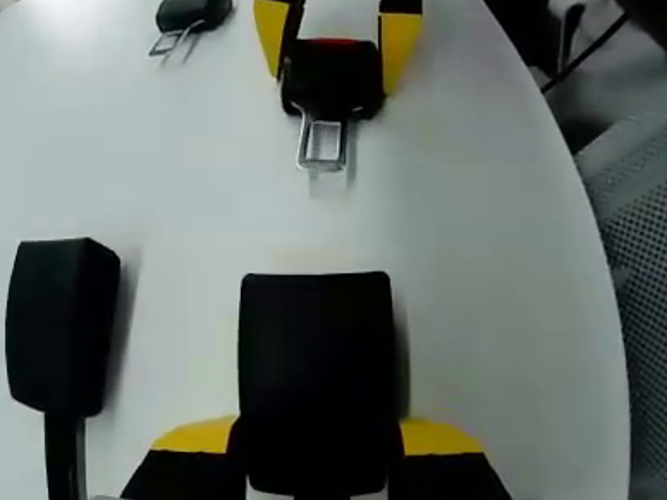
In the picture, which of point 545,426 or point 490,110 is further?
point 490,110

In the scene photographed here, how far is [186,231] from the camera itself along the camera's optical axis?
0.514 ft

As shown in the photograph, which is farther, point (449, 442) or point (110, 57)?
point (110, 57)

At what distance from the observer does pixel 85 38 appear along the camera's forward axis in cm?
23.6

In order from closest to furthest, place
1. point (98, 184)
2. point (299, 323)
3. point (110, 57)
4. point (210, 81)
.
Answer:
1. point (299, 323)
2. point (98, 184)
3. point (210, 81)
4. point (110, 57)

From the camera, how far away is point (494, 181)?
0.166 metres

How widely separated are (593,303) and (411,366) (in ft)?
0.318

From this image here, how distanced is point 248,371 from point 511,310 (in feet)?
0.358

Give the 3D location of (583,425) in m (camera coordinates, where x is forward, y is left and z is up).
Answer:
(0.120, -0.112, -0.078)

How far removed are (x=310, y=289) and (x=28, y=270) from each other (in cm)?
12.4

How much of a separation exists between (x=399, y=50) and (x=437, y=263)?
0.355 ft

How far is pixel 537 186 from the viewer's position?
0.166 meters

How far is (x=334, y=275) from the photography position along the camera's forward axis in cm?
11.1

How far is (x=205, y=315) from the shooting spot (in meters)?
0.142

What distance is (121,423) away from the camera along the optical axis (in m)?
0.122

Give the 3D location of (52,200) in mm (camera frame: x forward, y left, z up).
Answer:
(166, 164, 28)

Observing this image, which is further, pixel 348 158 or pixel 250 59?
pixel 250 59

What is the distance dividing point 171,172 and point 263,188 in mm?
52

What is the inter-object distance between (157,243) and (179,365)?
0.058 m

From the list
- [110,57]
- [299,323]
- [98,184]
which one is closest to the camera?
[299,323]

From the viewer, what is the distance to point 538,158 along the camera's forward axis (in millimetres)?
172

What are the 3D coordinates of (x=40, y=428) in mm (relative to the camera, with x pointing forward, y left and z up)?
(117, 139, -88)

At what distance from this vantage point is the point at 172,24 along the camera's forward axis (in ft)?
0.696
